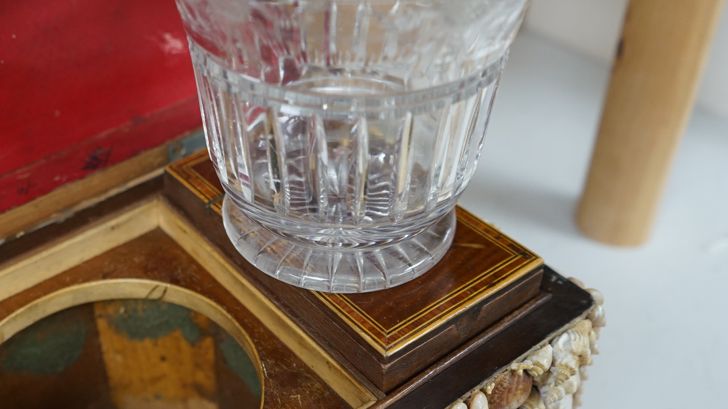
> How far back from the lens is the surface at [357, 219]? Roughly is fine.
The distance from the camera to the surface at [357, 219] is 36 cm.
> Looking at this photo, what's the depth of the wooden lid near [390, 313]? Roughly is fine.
Relative to the camera, the wooden lid near [390, 313] sits at a depth of 37 cm.
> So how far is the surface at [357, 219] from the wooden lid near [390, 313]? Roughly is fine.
In the real scene, the surface at [357, 219] and the wooden lid near [390, 313] are separated by 3 cm, point to point.
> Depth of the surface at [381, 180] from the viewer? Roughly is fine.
From where the picture was taken, the surface at [381, 180] is about 37 cm away.
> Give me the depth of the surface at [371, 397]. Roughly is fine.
The surface at [371, 397] sits 36 cm from the camera.
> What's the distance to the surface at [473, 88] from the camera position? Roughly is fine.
In this image, the depth of the surface at [473, 88] is roughly 34 cm.
